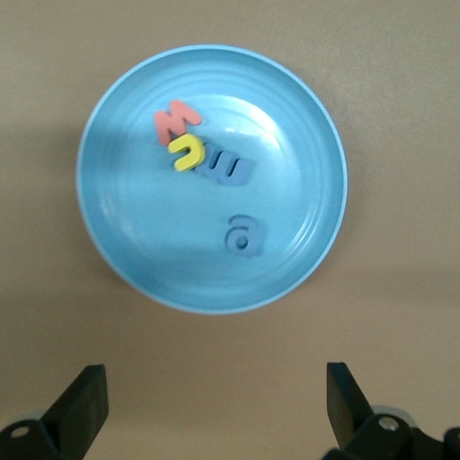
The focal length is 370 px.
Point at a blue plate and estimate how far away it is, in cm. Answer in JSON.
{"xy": [145, 222], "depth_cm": 30.4}
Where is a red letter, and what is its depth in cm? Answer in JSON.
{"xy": [175, 120], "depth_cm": 27.8}
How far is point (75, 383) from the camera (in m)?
0.131
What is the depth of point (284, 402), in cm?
35.7
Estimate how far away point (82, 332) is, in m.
0.342
